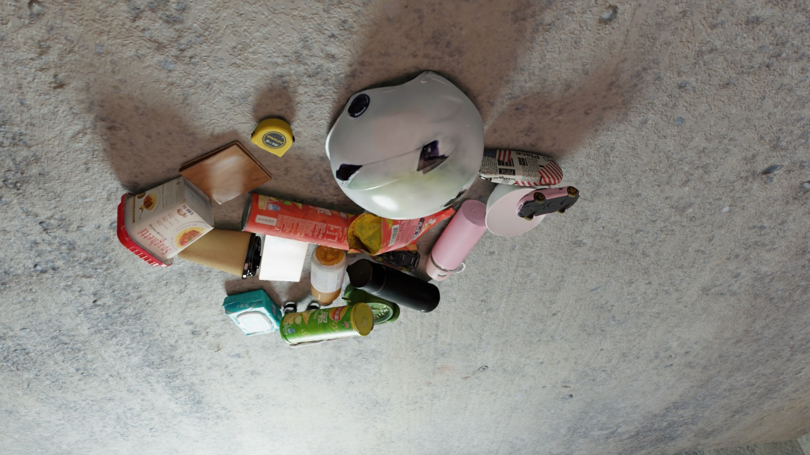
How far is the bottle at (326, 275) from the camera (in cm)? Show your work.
Edge pixels: (331, 247), (320, 305)
Physical size ≈ 12.1 cm
Size in the image = √((331 − 320)² + (305 − 247)²) = 59 px
Focal length ≈ 580 px
Distance from the camera = focal length × physical size ÷ size in the image = 580 × 12.1 ÷ 59 = 118.9 cm
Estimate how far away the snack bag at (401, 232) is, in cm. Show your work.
Edge pixels: (351, 222), (451, 215)
Physical size ≈ 18.3 cm
Size in the image = √((451 − 351)² + (222 − 215)²) = 100 px
Distance from the camera = focal length × physical size ÷ size in the image = 580 × 18.3 ÷ 100 = 106.1 cm
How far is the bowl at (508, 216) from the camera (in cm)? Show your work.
Edge pixels: (485, 215), (546, 215)
Physical size ≈ 10.9 cm
Size in the image = 546 − 485 = 61 px
Distance from the camera = focal length × physical size ÷ size in the image = 580 × 10.9 ÷ 61 = 103.6 cm
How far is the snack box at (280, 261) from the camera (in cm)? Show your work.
Edge pixels: (286, 238), (279, 281)
Physical size ≈ 8.6 cm
Size in the image = √((286 − 279)² + (281 − 238)²) = 44 px
Distance from the camera = focal length × physical size ÷ size in the image = 580 × 8.6 ÷ 44 = 113.4 cm
